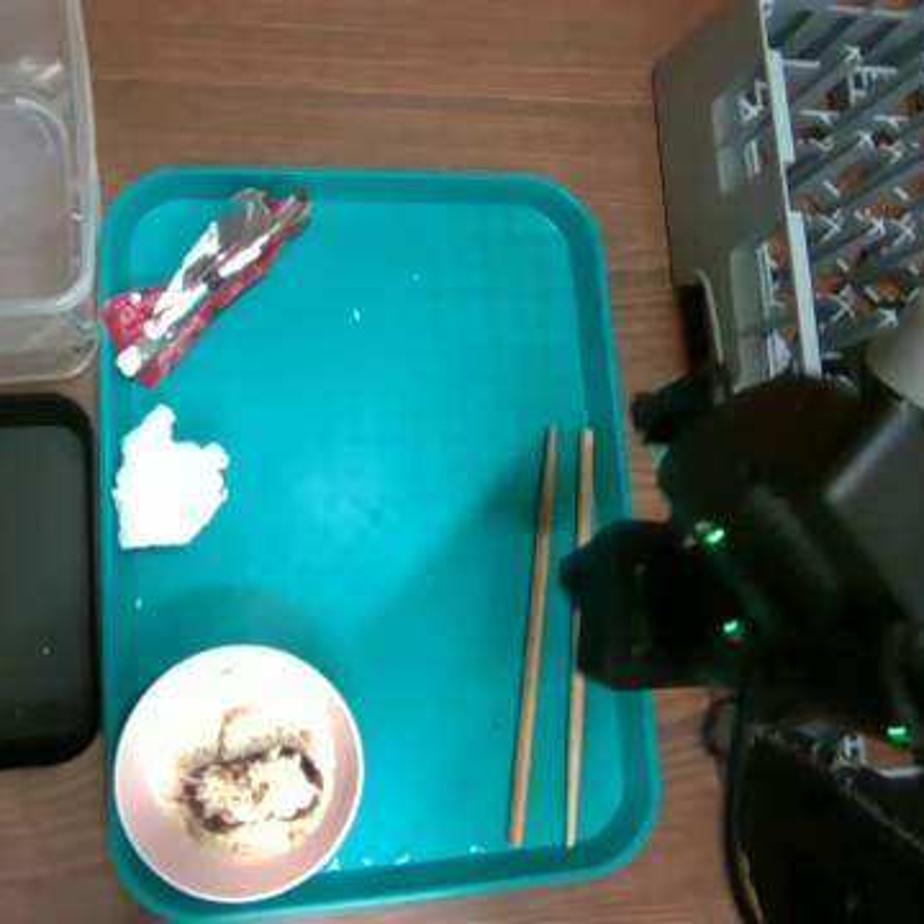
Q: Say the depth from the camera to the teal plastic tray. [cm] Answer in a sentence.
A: The camera is 49.6 centimetres from the teal plastic tray.
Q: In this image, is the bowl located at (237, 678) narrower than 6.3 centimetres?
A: No
